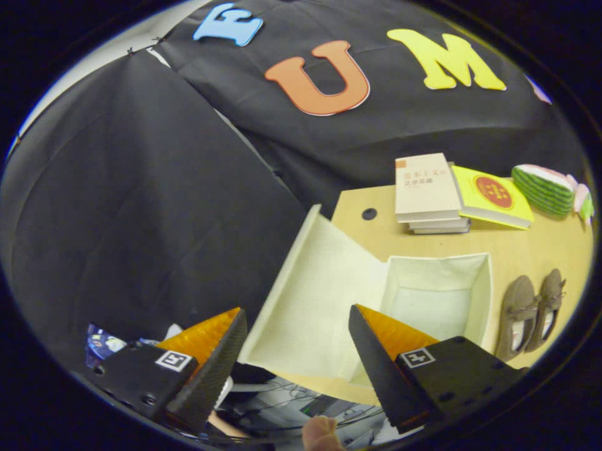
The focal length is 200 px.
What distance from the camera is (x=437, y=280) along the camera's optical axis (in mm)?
324

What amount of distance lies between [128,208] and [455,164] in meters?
1.21

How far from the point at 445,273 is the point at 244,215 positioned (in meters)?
0.77

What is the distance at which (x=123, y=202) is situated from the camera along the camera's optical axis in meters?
0.51

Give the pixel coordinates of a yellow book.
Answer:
(493,195)

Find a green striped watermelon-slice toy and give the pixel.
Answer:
[546,187]

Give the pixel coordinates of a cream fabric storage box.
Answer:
(477,275)

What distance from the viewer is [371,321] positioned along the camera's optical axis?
11.3cm

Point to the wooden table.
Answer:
(521,247)

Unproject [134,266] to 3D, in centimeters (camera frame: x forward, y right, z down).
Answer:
(55.8, -63.6, 17.8)

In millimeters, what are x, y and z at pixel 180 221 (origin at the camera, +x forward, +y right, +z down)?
(680, -464, -20)

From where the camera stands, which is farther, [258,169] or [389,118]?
[258,169]

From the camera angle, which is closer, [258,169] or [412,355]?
[412,355]

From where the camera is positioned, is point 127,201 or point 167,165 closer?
point 127,201

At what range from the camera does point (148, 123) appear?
0.52 meters

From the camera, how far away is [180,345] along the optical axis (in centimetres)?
7.5

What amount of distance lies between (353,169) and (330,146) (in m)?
0.14

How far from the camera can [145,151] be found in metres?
0.55

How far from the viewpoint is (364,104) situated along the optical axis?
54.2 cm

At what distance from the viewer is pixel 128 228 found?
537mm

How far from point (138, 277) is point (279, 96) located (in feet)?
3.21
